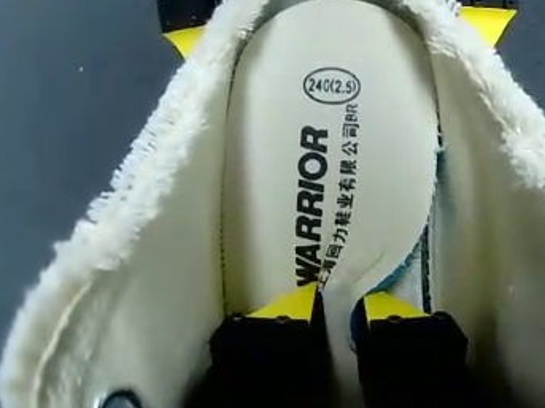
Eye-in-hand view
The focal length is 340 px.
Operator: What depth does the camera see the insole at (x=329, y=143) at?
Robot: 10.0 cm
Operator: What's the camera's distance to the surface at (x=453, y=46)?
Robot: 6.4 cm
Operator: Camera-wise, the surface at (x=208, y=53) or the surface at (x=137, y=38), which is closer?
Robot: the surface at (x=208, y=53)
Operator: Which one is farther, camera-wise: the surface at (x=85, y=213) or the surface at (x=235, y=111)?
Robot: the surface at (x=85, y=213)
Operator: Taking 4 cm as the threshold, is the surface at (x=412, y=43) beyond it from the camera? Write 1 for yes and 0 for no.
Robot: 1
